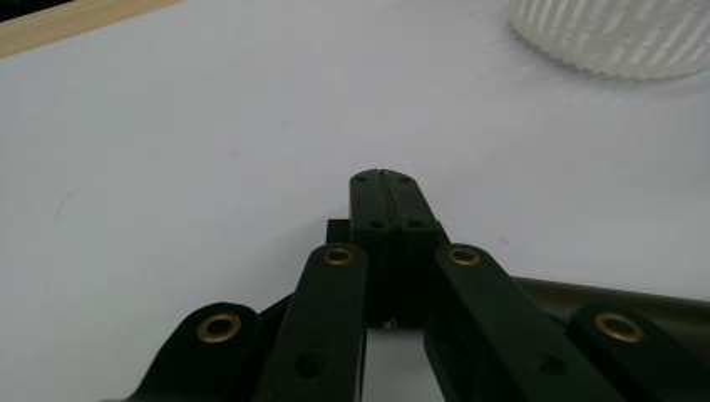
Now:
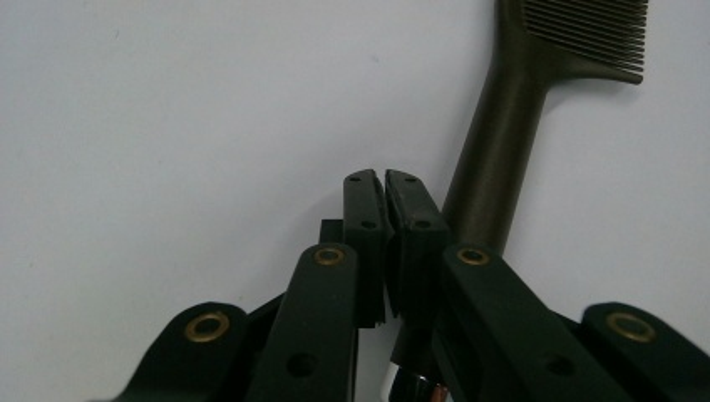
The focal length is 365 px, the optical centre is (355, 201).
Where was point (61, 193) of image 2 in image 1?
[147, 322]
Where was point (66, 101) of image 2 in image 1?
[173, 216]
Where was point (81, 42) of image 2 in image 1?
[200, 159]
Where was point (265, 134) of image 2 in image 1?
hidden
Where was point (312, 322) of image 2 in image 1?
on the gripper
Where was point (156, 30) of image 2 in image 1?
[276, 162]
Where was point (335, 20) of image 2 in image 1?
[461, 190]
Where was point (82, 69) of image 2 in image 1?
[196, 186]
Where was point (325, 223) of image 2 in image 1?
on the gripper
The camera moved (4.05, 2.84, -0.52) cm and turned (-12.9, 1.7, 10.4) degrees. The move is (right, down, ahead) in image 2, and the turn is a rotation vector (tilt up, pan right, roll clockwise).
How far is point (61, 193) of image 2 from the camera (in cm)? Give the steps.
In image 1: (147, 322)
Lens distortion: small
With the camera's turn undone = (147, 322) rotated by (12.9, -1.7, -10.4) degrees = (162, 272)
Parallax in x = 162 - 61 = 101 px
Pixels from centre = 162 - 355 = -193 px
Depth = (focal length * move right - pixels from centre * move ahead) / parallax = (365 * 4.05 - (-193) * (-0.52)) / 101 = (1478.25 - 100.36) / 101 = 1377.89 / 101 = 13.6 cm
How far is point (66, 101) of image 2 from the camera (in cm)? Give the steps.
In image 1: (173, 216)
Lens distortion: small
With the camera's turn undone = (173, 216) rotated by (12.9, -1.7, -10.4) degrees = (156, 168)
Parallax in x = 156 - 66 = 90 px
Pixels from centre = 156 - 355 = -199 px
Depth = (focal length * move right - pixels from centre * move ahead) / parallax = (365 * 4.05 - (-199) * (-0.52)) / 90 = (1478.25 - 103.48) / 90 = 1374.77 / 90 = 15.3 cm
